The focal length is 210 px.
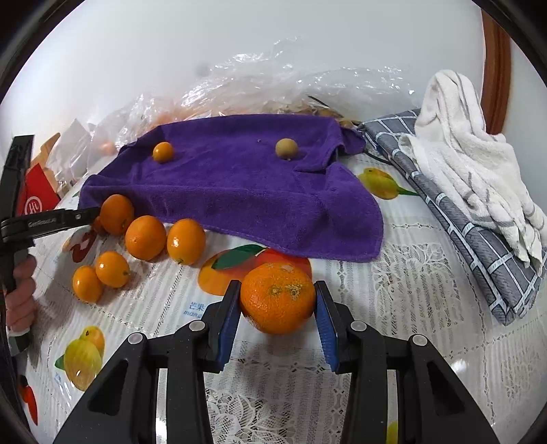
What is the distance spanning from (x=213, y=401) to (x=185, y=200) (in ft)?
0.51

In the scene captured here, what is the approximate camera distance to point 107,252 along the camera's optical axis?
135mm

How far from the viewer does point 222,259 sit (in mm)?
159

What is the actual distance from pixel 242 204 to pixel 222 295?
69 millimetres

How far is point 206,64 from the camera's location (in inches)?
12.95

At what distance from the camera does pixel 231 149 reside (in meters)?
0.28

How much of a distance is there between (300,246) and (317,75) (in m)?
0.27

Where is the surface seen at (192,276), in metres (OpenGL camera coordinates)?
(-0.064, -0.033, -0.150)

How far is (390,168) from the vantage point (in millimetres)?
243

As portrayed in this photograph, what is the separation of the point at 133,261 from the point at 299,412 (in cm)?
18.0

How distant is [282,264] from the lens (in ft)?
0.36

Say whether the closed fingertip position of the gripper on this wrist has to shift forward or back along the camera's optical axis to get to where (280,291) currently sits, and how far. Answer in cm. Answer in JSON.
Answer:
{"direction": "back", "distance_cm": 3.2}

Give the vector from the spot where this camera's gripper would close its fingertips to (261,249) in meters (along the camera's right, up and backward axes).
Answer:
(-0.013, 0.024, -0.034)

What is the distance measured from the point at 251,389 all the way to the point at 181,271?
0.10 metres

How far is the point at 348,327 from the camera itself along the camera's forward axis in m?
0.07

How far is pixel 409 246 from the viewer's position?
6.09 inches

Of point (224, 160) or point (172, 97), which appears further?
point (172, 97)

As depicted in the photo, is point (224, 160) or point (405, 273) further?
point (224, 160)

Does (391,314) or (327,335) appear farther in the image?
(391,314)

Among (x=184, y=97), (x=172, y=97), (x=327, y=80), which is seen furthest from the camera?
(x=172, y=97)

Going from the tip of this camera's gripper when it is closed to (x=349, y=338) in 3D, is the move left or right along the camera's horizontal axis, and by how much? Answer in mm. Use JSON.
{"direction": "right", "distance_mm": 27}

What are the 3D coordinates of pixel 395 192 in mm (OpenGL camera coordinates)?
(132, 45, -206)

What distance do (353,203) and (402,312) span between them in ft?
0.28

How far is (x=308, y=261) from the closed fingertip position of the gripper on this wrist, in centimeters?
3.5

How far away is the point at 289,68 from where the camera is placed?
28.5 cm

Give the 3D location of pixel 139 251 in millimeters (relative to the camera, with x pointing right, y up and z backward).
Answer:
(-113, -15, -146)

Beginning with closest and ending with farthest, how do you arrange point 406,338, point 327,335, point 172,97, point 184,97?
point 327,335
point 406,338
point 184,97
point 172,97
